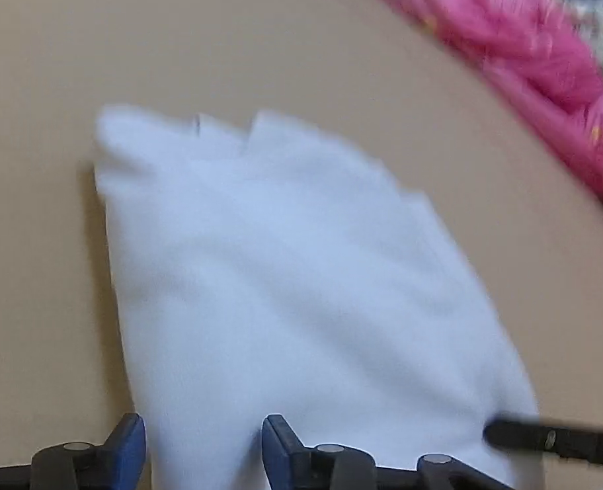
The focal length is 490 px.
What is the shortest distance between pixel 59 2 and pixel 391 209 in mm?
391

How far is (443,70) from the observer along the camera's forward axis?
0.937 m

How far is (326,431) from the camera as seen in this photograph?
0.185 m

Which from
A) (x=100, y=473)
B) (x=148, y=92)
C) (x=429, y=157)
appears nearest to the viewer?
(x=100, y=473)

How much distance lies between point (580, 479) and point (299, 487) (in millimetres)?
352

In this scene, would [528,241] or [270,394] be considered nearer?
[270,394]

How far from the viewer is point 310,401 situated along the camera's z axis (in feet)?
0.611

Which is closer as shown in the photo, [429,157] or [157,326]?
[157,326]

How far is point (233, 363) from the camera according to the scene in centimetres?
17.4

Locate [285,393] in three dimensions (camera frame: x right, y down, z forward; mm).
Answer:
(-5, 56, 181)

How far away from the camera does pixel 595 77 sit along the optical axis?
1051 mm

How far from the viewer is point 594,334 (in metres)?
0.512

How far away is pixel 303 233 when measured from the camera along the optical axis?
25.1 centimetres

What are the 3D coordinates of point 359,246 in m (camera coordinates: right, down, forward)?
(0.031, 0.000, 0.267)

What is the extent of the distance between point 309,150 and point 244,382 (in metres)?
0.171

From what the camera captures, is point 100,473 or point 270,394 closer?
point 100,473

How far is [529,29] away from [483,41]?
138 millimetres

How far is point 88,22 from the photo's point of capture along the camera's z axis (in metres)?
0.412

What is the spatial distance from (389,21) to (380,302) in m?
0.962

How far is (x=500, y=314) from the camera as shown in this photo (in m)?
0.409

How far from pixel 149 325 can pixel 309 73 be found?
1.457 feet

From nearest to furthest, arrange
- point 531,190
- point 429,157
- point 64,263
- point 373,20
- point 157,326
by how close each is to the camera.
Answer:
point 157,326, point 64,263, point 429,157, point 531,190, point 373,20

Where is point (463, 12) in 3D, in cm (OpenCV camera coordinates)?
(41.3, -56.7, 106.8)
